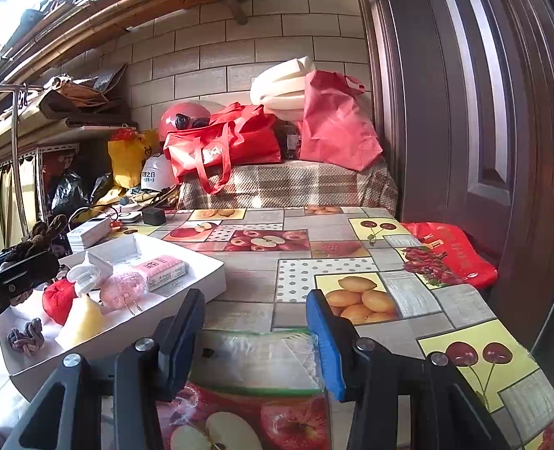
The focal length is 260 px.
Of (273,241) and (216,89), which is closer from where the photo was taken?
(273,241)

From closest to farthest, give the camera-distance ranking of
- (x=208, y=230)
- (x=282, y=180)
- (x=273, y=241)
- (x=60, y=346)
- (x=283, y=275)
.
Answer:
(x=60, y=346) < (x=283, y=275) < (x=273, y=241) < (x=208, y=230) < (x=282, y=180)

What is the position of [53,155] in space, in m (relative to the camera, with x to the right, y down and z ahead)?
(-1.102, -0.358, 0.898)

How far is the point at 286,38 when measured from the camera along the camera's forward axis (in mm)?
991

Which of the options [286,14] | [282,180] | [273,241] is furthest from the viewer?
[286,14]

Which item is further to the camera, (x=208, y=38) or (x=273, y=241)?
(x=208, y=38)

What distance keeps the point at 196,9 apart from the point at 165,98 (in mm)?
533

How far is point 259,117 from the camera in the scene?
2.685 feet

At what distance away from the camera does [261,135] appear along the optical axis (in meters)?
0.83

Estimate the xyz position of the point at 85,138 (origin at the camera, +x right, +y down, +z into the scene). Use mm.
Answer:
(-926, -433, 962)

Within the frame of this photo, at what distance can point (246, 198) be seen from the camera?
869mm

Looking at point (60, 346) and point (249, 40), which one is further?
point (249, 40)

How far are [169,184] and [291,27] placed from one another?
0.93 metres

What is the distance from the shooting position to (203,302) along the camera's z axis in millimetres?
114

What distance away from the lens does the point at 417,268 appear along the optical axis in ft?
1.22

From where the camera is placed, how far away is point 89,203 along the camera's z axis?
3.094 feet

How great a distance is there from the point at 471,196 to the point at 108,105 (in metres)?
1.53

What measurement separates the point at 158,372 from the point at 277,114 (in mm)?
961

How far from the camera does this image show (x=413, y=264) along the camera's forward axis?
15.30 inches

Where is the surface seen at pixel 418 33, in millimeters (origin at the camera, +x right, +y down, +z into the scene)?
(507, -651, 607)

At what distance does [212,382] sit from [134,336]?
18.2 centimetres

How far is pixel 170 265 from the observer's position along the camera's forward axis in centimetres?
35.7

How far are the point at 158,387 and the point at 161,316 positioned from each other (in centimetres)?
21.2
